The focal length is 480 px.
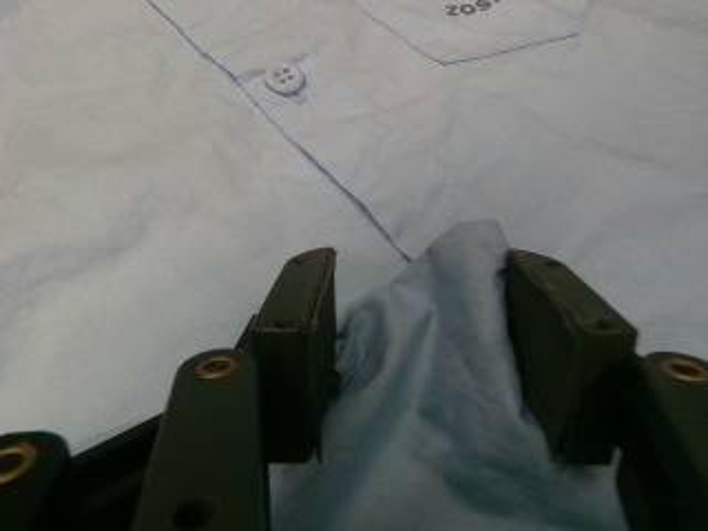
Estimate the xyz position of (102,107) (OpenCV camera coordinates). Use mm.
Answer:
(-74, -47, 145)

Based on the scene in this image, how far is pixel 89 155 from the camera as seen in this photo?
5.35 inches

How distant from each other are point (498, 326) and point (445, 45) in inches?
4.21

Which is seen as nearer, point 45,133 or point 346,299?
point 346,299

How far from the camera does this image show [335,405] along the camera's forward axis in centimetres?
8.7

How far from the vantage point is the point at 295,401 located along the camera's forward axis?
0.074m

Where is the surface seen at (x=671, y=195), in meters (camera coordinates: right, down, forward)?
(0.086, -0.019, 0.125)

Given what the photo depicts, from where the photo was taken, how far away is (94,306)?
4.50 inches

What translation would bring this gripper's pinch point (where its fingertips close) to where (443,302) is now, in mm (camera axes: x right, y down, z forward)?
(1, -1, -21)

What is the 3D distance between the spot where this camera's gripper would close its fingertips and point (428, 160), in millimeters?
41

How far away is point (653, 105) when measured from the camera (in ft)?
0.462

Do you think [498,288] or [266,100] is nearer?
[498,288]

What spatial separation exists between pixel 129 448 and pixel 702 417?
7.4cm

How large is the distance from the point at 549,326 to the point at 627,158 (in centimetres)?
8.3

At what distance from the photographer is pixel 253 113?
0.143m

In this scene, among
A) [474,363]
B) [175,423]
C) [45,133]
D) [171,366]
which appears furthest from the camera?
[45,133]

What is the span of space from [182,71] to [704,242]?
0.515ft

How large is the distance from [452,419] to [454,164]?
7.3cm

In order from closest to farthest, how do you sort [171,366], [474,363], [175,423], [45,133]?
[175,423] < [474,363] < [171,366] < [45,133]

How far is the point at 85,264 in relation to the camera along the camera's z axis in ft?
0.392

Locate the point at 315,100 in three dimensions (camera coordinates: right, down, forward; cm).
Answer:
(-1.1, -4.9, 14.4)

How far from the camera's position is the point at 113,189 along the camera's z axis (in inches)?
5.12

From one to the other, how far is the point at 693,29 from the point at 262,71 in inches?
5.75

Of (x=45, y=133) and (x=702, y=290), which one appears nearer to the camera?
(x=702, y=290)

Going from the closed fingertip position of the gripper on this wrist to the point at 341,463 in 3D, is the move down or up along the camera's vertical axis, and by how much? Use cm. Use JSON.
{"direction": "down", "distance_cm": 2.6}

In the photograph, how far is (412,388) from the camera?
0.087 metres

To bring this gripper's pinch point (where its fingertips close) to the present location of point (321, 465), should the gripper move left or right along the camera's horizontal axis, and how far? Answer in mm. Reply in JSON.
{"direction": "left", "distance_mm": 21}
